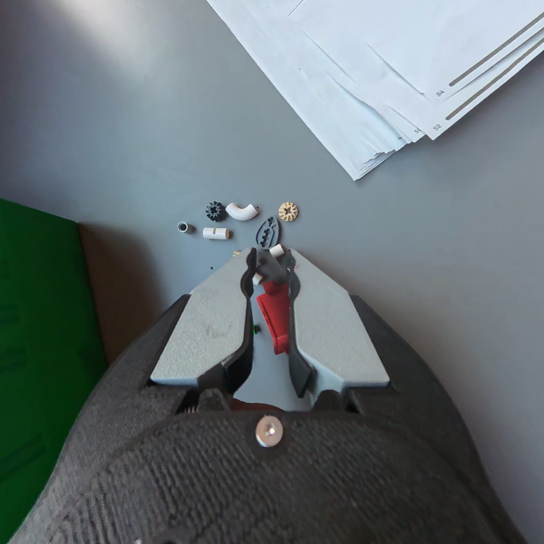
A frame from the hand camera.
Along the camera's viewing axis, the small grey bush at <184, 227> is 16.4 cm out.
The distance separating pixel <435, 105> and the small grey bush at <184, 227> is roughly 16.9 cm.
The camera is separated from the grey table at <132, 132> by 16.9 cm.
In camera coordinates, the white slotted pin at <216, 233> has a depth of 15.5 cm.
The vector from the white curved tube at <242, 211> to the white slotted pin at <216, 233> has a length of 2.3 cm.
